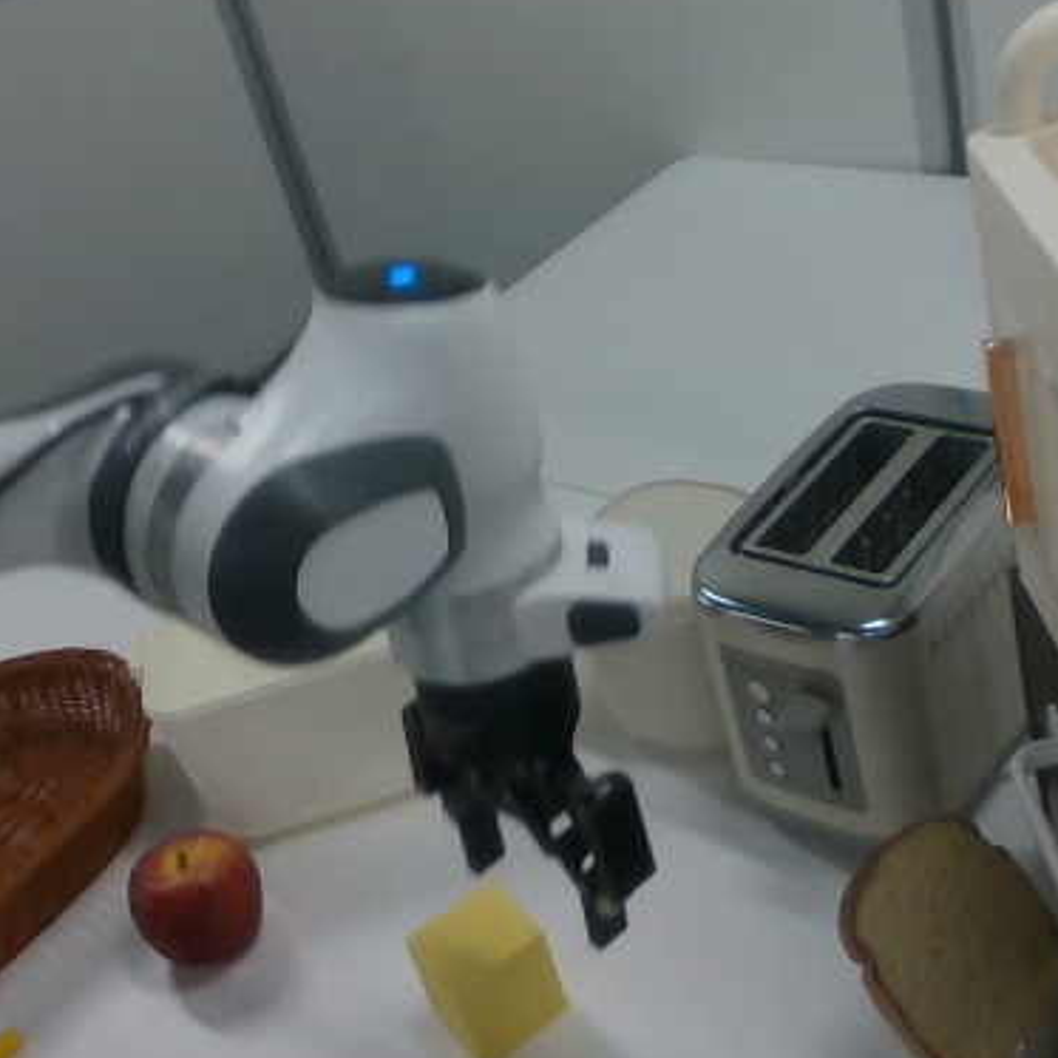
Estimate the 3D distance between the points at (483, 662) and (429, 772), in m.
0.152
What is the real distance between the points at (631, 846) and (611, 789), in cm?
3.9
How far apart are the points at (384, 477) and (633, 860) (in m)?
0.252
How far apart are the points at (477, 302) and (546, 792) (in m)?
0.243
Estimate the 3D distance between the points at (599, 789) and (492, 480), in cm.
16.4
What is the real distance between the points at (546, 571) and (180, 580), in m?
0.165
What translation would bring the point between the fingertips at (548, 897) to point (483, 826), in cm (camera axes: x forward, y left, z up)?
1.6, 3.5, 3.3
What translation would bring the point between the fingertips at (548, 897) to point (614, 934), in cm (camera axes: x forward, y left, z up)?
-4.5, -3.4, -0.7
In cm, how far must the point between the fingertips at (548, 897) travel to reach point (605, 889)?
8.4
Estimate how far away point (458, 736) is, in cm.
78.3
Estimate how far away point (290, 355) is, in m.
0.685
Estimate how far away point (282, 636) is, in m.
0.659
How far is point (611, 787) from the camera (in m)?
0.788
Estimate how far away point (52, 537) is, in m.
0.712
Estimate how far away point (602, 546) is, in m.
0.779
